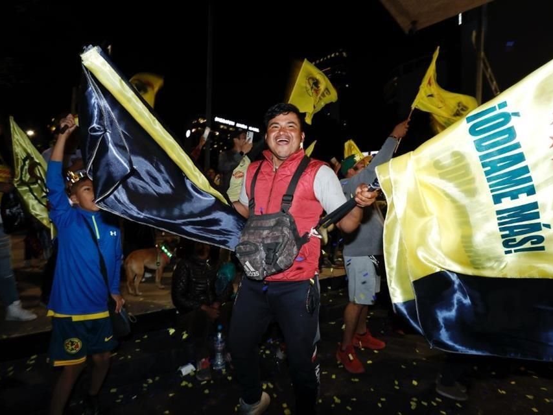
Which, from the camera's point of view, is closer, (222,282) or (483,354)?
(483,354)

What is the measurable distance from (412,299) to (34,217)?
4149mm

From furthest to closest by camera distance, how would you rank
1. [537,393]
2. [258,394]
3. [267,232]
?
1. [537,393]
2. [258,394]
3. [267,232]

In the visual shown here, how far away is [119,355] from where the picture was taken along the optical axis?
12.4 feet

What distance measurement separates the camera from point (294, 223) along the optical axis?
2338 millimetres

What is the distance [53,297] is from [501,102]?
3319 mm

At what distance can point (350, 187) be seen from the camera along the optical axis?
3.65 meters

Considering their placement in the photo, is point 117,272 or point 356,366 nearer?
point 117,272

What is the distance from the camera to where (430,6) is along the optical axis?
3.43 metres

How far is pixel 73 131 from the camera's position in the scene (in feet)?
8.75

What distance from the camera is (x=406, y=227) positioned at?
6.48 ft

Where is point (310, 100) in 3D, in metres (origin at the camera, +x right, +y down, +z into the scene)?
(0.54, -1.70, 5.26)

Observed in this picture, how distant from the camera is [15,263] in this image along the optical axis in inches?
281

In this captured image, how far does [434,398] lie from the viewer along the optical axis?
10.9ft

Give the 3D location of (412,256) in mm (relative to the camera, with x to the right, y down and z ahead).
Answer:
(827, 297, 1977)

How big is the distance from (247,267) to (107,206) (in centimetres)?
112

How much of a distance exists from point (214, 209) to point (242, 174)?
8.98 feet

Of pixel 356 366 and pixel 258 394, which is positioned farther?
pixel 356 366

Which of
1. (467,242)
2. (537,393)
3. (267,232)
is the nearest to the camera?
(467,242)

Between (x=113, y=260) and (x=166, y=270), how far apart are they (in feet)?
14.4

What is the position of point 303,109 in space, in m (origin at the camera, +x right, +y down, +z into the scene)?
(0.44, -1.57, 5.29)

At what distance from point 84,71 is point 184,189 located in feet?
3.37

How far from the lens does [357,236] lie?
152 inches
